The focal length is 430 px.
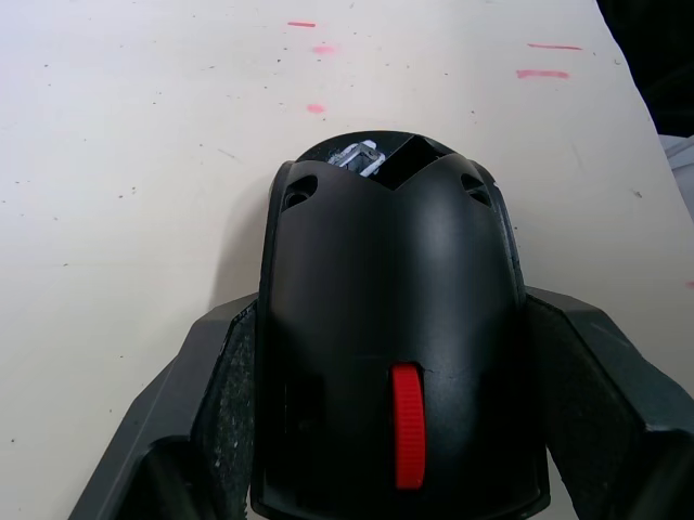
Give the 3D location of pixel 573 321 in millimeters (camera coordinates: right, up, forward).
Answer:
(39, -11, 71)

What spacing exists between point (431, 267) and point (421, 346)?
17 mm

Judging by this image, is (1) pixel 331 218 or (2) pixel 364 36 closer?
(1) pixel 331 218

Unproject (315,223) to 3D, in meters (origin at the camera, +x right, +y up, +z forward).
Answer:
(-0.007, 0.008, 0.093)

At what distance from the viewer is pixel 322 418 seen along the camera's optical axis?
2.95 inches

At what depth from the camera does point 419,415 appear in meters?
0.069

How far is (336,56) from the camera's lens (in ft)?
0.549

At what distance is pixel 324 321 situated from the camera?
3.20 inches

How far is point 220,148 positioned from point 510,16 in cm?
14.3

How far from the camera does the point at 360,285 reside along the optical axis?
8.4cm

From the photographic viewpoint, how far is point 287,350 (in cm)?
8.1

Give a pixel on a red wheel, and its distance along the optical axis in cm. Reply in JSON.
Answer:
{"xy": [407, 440], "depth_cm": 6.7}

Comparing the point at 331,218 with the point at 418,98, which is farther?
the point at 418,98

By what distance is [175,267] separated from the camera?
0.385 feet

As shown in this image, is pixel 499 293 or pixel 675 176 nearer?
pixel 499 293

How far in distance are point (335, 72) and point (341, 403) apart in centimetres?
13.2

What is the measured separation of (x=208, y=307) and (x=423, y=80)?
0.383 feet

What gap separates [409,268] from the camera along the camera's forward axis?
86mm
